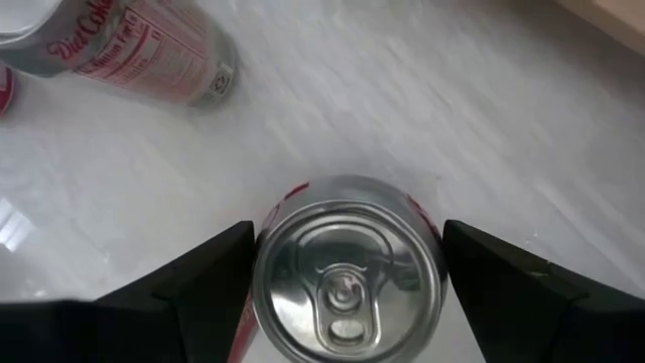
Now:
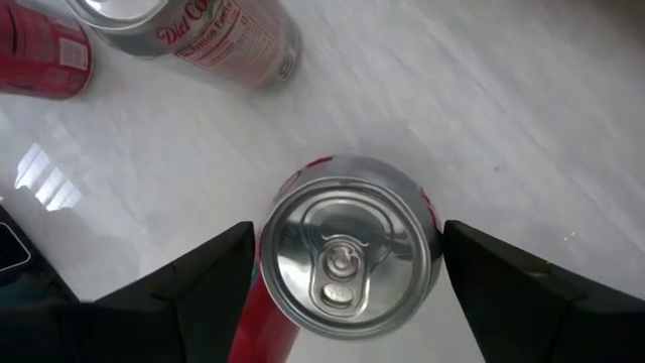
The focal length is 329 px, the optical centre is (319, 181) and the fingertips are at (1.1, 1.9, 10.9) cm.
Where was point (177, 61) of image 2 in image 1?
[81, 78]
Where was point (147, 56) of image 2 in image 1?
[43, 74]
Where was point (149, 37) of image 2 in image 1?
[39, 53]
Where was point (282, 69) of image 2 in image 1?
[217, 84]
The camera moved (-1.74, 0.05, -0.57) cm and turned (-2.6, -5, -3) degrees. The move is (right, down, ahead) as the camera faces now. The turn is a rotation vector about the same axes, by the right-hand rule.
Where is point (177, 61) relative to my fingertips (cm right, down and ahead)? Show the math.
Same point in image 1: (81, 78)
Lens distortion: small
With the camera's turn undone = (81, 78) rotated by (2.6, 5, 3) degrees = (125, 56)
Shift in x = 125 - 177 = -52 px
Pixels from centre = 125 - 319 = -194 px
Depth = (focal length * move right - pixels from centre * move ahead) / shift = (329 * (-1.74) - (-194) * (-0.57)) / (-52) = (-572.46 - 110.58) / (-52) = -683.04 / (-52) = 13.1 cm
Right of the camera = (x - centre x) * depth / focal length = (177 - 319) * 13.1 / 329 = -5.7 cm
Down from the camera = (y - centre y) * depth / focal length = (61 - 181) * 13.1 / 329 = -4.8 cm
From the fingertips = (right, down, depth) - fingertips = (-5.7, -4.8, 13.1) - (1.1, 1.9, 10.9) = (-6.8, -6.7, 2.2) cm
Would the fingertips close on that exact spot? no
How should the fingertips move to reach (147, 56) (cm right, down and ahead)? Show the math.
Same point in image 1: (43, 74)
Lens distortion: small
With the camera's turn undone = (43, 74) rotated by (2.6, 5, 3) degrees = (91, 52)
Shift in x = 91 - 147 = -56 px
Pixels from centre = 91 - 319 = -228 px
Depth = (focal length * move right - pixels from centre * move ahead) / shift = (329 * (-1.74) - (-228) * (-0.57)) / (-56) = (-572.46 - 129.96) / (-56) = -702.42 / (-56) = 12.5 cm
Right of the camera = (x - centre x) * depth / focal length = (147 - 319) * 12.5 / 329 = -6.5 cm
Down from the camera = (y - centre y) * depth / focal length = (56 - 181) * 12.5 / 329 = -4.7 cm
From the fingertips = (right, down, depth) - fingertips = (-6.5, -4.7, 12.5) - (1.1, 1.9, 10.9) = (-7.6, -6.6, 1.6) cm
Would the fingertips close on that exact spot? no
